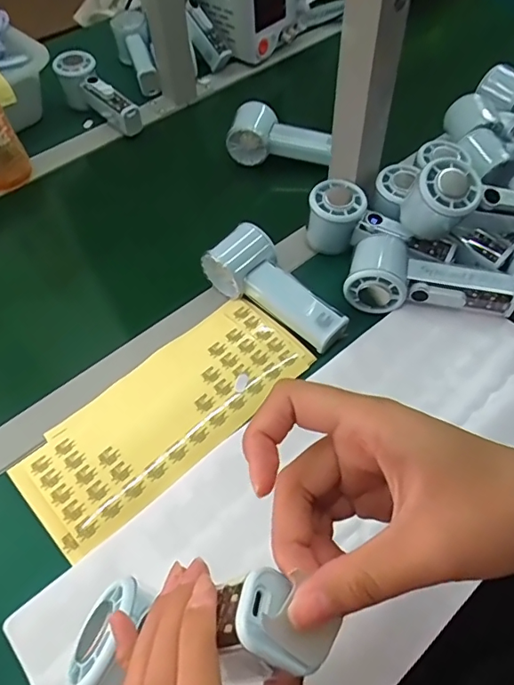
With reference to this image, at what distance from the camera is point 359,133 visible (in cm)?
47.7

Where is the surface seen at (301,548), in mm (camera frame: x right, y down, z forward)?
(18, 82, 198)

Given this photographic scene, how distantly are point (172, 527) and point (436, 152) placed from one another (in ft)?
1.492

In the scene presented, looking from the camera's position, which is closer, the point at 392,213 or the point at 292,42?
the point at 392,213

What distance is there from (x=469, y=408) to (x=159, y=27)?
1.928 feet

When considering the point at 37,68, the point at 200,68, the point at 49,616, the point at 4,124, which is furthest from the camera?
the point at 200,68

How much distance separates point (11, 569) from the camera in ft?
1.325

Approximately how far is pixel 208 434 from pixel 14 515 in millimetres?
183

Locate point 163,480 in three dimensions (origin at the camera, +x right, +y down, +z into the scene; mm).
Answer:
(-76, 112, 400)

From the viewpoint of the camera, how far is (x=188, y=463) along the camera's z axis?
0.407 meters

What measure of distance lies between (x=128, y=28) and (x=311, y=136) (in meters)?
0.370

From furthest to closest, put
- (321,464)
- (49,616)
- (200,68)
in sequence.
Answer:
(200,68), (49,616), (321,464)

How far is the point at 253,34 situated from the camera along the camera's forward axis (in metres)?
0.721

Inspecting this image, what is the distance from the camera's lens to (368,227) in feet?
1.638

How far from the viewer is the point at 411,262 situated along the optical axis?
0.472 metres

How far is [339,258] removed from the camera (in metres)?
0.537

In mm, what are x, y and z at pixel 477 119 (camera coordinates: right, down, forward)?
(269, -271, 604)

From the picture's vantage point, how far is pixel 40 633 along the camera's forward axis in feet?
1.111

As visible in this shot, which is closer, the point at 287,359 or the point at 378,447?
the point at 378,447

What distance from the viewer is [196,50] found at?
730mm

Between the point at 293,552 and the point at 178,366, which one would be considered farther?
the point at 178,366

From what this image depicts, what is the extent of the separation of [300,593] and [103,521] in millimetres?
247

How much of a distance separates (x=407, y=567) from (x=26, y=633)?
0.963 ft
